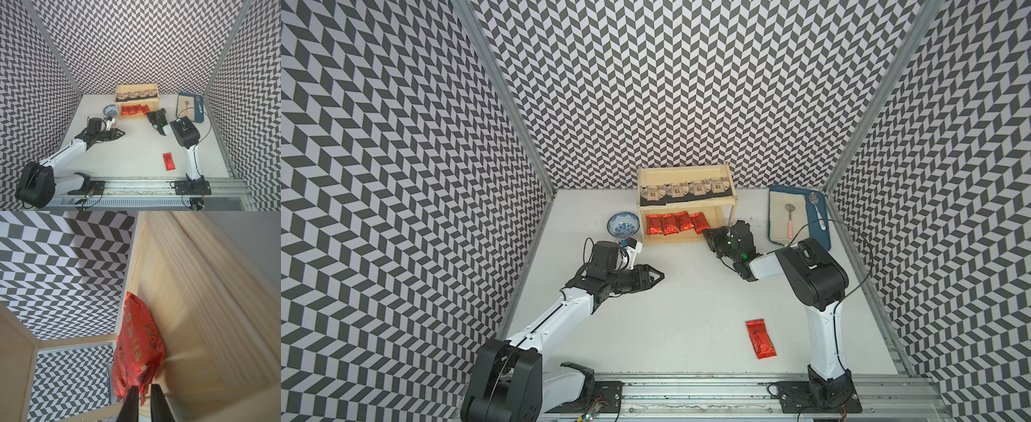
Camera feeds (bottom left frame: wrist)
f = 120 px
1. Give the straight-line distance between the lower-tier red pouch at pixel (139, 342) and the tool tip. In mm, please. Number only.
34
